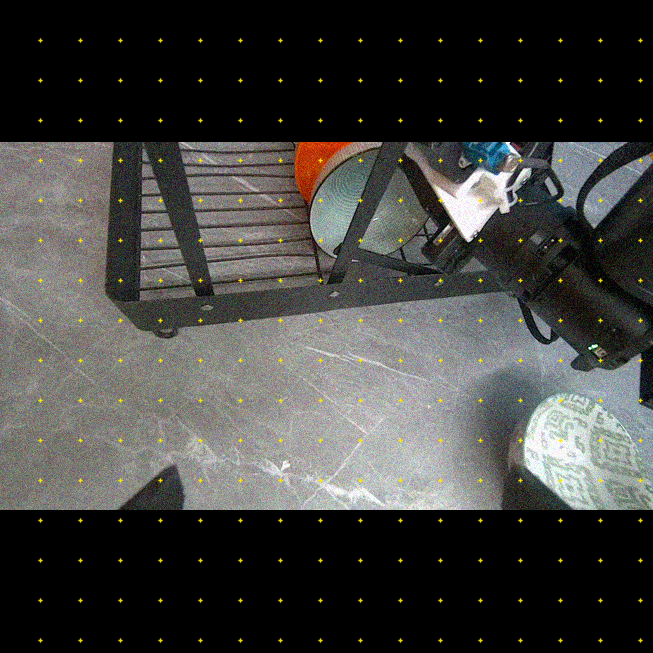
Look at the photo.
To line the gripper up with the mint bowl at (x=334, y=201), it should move 1 cm left and 3 cm up.
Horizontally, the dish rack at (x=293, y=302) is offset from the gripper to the left.
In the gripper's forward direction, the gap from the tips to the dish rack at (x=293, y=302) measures 17 cm.
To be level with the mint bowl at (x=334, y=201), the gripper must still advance 21 cm.
